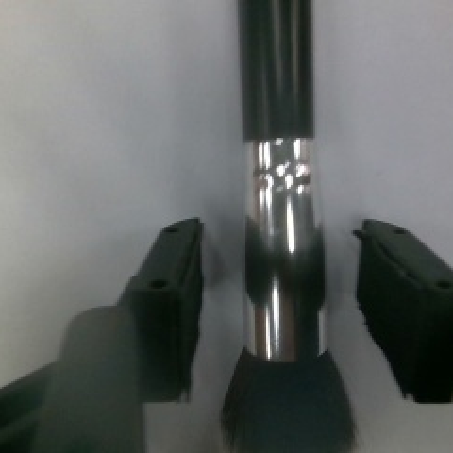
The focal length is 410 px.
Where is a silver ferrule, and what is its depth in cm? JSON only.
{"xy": [285, 272], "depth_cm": 9.3}
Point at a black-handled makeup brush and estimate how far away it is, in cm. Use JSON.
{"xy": [285, 406], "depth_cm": 8.1}
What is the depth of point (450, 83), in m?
0.100
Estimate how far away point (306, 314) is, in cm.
9.4
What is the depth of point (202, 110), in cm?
10.3
